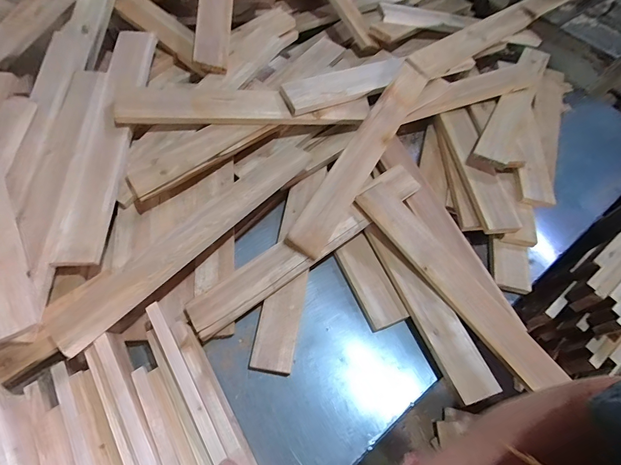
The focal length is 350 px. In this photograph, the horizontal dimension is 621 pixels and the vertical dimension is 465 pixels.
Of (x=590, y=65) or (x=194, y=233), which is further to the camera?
(x=590, y=65)

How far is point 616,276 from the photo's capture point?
2.396 feet

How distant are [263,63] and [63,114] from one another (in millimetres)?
417

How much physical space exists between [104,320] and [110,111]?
39.2 cm

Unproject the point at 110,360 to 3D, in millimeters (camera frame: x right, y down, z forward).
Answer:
(-280, 180, 495)

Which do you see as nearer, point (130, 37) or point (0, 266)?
point (0, 266)

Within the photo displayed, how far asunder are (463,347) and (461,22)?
91.8 centimetres

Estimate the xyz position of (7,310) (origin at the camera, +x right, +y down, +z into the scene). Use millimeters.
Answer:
(-447, 115, 519)

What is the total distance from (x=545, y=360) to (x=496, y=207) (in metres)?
0.30

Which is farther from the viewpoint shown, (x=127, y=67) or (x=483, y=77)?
(x=483, y=77)

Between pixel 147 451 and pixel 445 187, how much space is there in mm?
733

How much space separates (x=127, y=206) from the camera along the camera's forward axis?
2.130 feet

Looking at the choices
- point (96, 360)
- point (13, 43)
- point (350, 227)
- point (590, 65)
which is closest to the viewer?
point (96, 360)

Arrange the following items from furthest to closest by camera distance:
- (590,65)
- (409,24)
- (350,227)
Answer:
1. (590,65)
2. (409,24)
3. (350,227)

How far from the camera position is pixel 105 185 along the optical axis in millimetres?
618

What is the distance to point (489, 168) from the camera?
0.78 metres

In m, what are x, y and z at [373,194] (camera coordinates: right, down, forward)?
(0.126, -0.077, 0.702)

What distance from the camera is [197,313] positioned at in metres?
0.59

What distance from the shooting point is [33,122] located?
0.65 m

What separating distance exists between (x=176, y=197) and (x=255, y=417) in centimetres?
41.8

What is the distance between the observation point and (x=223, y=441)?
0.47 meters

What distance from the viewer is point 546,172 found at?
32.79 inches

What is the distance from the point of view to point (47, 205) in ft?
1.96
